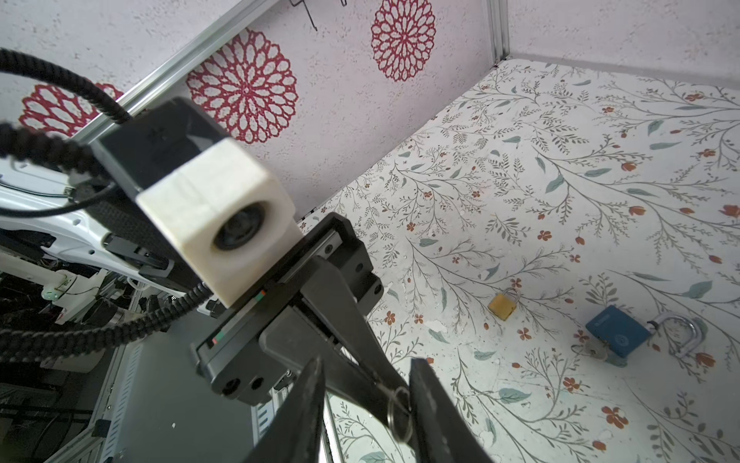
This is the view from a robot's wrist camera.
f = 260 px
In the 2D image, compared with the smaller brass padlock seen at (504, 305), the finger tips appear lower.
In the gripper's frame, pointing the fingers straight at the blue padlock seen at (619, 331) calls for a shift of 26 cm right and 12 cm down.
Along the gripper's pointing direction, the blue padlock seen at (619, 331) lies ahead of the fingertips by 13 cm.
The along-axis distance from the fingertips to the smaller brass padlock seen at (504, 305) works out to 19 cm.
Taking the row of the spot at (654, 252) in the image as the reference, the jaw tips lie below it.
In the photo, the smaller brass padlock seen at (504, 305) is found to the right of the gripper.
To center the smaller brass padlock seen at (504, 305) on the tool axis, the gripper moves 18 cm right and 15 cm down.
